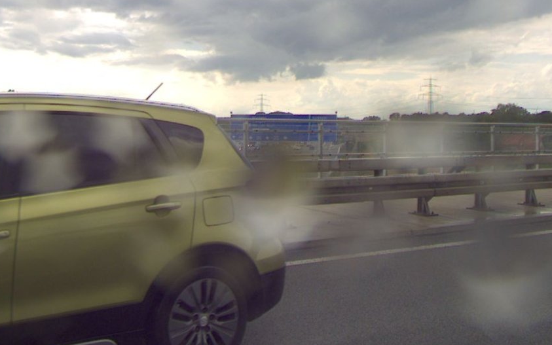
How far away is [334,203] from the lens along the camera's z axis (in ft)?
13.9

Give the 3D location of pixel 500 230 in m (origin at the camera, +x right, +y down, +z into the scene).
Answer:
(2.86, 0.69, 8.97)

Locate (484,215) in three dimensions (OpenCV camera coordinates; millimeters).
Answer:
(2851, 554, 9585)

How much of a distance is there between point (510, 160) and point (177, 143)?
27.6 ft

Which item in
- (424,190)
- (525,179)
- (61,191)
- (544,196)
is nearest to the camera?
(61,191)

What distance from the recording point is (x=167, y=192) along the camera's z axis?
140 inches

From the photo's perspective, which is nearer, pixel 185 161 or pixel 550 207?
pixel 185 161

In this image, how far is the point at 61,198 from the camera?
3246mm

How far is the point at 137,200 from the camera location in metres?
3.40

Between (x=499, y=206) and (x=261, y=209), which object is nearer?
(x=261, y=209)

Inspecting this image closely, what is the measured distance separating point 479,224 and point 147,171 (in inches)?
262

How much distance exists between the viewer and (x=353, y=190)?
4436 mm

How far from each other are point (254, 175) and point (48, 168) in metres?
1.27

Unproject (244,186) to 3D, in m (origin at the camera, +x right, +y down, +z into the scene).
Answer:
(-0.20, 0.08, 3.91)

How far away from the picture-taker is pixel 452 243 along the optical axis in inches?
314

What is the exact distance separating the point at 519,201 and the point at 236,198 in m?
7.73

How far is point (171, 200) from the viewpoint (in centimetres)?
355

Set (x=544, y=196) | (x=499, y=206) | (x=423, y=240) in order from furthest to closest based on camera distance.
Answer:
(x=544, y=196), (x=499, y=206), (x=423, y=240)

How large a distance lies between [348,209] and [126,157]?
1.61m

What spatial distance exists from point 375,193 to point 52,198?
7.42ft

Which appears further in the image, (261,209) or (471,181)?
(471,181)

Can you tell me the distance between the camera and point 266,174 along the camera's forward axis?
4045mm

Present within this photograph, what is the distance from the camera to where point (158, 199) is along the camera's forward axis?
138 inches
